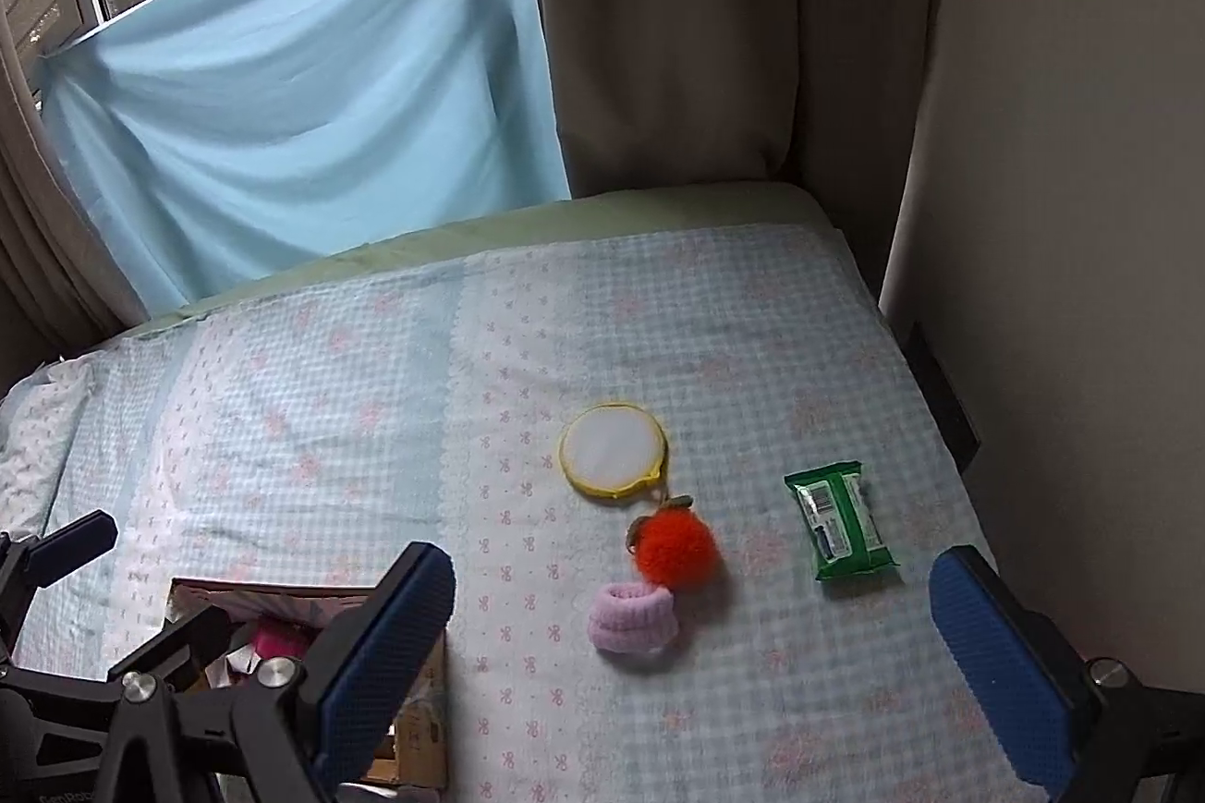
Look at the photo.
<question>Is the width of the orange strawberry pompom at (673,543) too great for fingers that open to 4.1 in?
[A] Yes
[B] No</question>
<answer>[B]</answer>
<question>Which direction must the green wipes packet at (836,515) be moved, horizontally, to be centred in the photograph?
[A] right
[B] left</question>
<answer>[B]</answer>
